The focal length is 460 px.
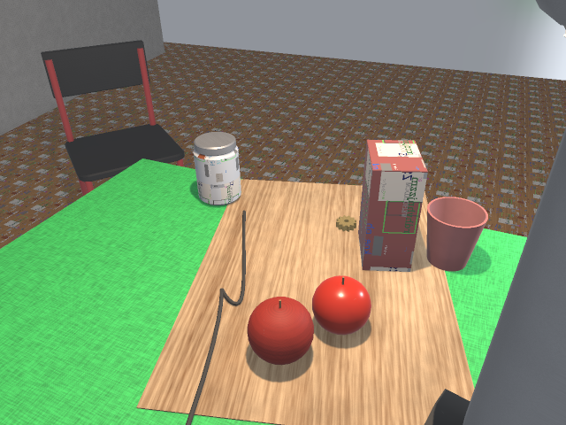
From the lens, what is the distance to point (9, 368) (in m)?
0.519

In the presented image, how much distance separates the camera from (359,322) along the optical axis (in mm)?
525

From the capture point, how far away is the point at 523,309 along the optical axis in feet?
0.653

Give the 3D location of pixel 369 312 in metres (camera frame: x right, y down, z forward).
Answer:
(0.100, 0.116, 0.534)

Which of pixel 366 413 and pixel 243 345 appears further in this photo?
pixel 243 345

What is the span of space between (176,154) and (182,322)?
1.475 metres

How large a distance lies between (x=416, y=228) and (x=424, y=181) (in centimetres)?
7.2

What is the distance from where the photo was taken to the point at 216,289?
625 millimetres

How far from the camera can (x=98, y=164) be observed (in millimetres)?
1890

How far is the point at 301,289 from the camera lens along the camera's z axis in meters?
0.623

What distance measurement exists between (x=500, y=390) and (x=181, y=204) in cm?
67.4

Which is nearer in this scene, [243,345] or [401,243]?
[243,345]

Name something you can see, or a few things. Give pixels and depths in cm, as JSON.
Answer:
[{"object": "gear", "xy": [346, 223], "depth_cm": 73.8}, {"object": "jar", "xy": [217, 168], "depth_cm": 76.3}, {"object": "box", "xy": [391, 204], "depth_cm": 59.4}]

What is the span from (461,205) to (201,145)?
413 mm

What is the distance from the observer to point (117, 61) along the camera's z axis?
2.039 meters

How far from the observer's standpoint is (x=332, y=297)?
52.3cm

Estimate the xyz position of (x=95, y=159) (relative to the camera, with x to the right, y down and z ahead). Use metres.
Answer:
(-0.785, -0.220, 1.925)

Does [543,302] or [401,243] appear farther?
[401,243]
